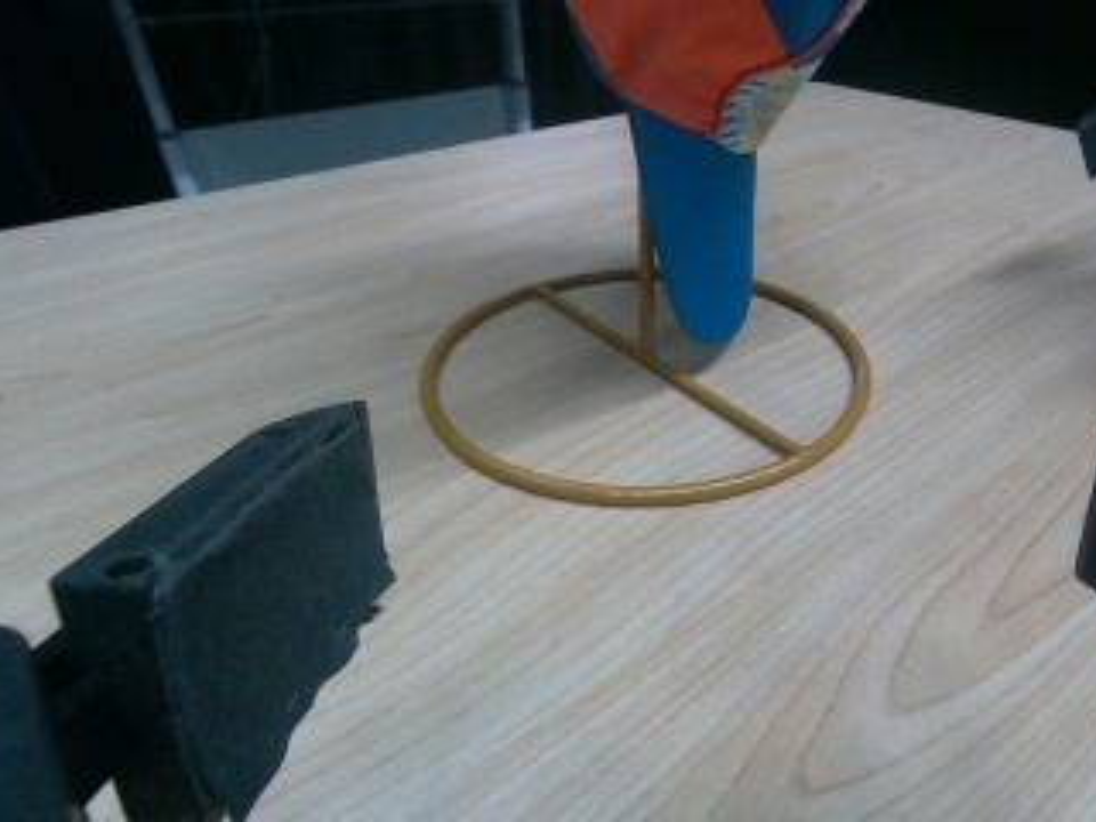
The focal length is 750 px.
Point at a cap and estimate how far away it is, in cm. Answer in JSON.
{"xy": [703, 63], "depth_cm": 18.9}
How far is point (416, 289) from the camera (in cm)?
33.4
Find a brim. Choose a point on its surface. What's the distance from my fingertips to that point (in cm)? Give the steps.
Where the fingertips would meet: pixel (724, 461), depth: about 11.4 cm
Brim: pixel (700, 179), depth: about 22.9 cm
Ahead = object depth - fingertip depth = 22.9 - 11.4 = 11.5 cm
Right of the fingertips: about 0.2 cm
Down from the fingertips: about -7.9 cm
Total distance = sqrt(ahead^2 + right^2 + down^2) = sqrt(11.5^2 + 0.2^2 + (-7.9)^2) = 14.0 cm
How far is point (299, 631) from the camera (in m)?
0.074
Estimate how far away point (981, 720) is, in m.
0.154
